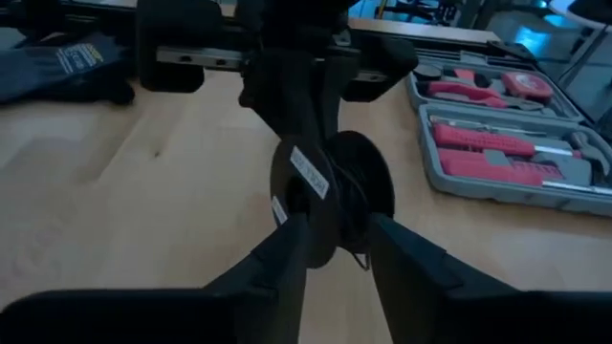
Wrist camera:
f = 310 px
(1) Which sits further from the lens, the spot at pixel (477, 101) or the spot at pixel (282, 200)?
Solution: spot at pixel (477, 101)
(2) Which would the camera see as farther away: the spot at pixel (452, 37) or the spot at pixel (245, 83)?
Solution: spot at pixel (452, 37)
(3) Is the spot at pixel (562, 40) or the spot at pixel (589, 21) the nearer one?
Solution: spot at pixel (589, 21)
(4) distance camera the spot at pixel (263, 87)
Give it in inches. Just the number.
Solution: 7.6
(5) I'd like to know the distance between the spot at pixel (282, 200) and the spot at pixel (589, 21). Give it in inches. Just the number.
Solution: 65.2
(6) Next, the distance between the spot at pixel (263, 87) and the spot at pixel (245, 83). Give it in inches. Just the number.
Solution: 0.6
